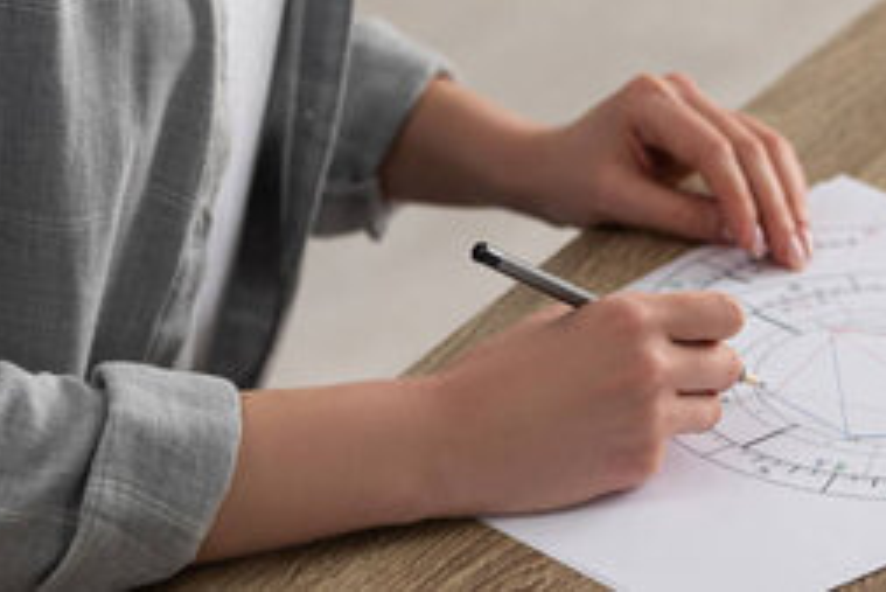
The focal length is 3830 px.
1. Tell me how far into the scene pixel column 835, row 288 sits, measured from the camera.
About 1.71 m
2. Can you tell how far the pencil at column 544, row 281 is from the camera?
About 1.63 m
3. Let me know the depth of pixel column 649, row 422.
About 1.54 m
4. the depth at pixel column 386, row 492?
About 1.51 m
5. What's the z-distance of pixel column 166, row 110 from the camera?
About 1.68 m
